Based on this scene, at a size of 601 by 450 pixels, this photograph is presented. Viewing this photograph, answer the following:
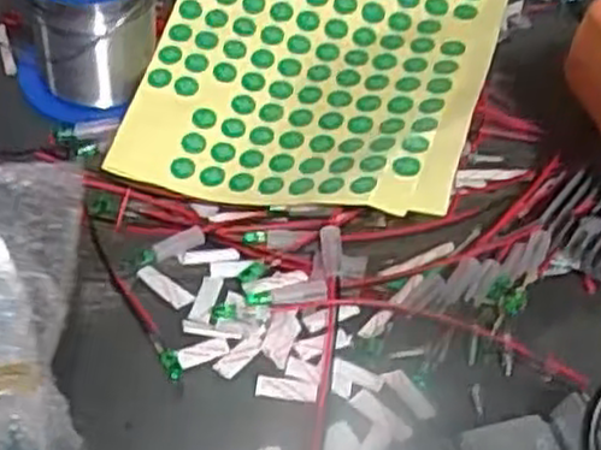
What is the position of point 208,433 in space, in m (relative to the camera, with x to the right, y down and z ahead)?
(-0.028, 0.065, 0.268)

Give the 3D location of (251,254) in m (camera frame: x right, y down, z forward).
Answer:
(-0.018, 0.011, 0.315)

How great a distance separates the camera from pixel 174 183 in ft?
1.108

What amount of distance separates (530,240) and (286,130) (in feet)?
0.328

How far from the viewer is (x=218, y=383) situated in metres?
0.282

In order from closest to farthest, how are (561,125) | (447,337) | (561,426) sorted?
(561,426)
(447,337)
(561,125)

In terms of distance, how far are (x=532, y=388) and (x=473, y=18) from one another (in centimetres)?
16.2

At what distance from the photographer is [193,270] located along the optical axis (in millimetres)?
311

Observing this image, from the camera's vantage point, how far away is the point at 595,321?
0.320 meters

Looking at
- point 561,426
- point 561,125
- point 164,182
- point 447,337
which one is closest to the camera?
point 561,426

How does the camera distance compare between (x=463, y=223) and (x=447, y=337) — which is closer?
(x=447, y=337)

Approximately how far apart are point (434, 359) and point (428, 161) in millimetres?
71

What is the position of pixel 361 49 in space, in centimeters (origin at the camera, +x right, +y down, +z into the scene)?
(2.4, -7.1, 37.4)

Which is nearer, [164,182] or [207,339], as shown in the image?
[207,339]

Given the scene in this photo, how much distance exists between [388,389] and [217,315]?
6.1cm

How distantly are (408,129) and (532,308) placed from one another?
80 mm

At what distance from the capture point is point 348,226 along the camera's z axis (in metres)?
0.328

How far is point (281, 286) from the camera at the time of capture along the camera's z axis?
11.94 inches

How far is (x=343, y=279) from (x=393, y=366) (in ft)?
0.112

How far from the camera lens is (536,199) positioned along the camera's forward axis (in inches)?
13.55

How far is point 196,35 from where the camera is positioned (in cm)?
37.4

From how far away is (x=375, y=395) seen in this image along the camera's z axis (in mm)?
285

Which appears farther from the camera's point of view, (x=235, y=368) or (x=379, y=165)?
(x=379, y=165)
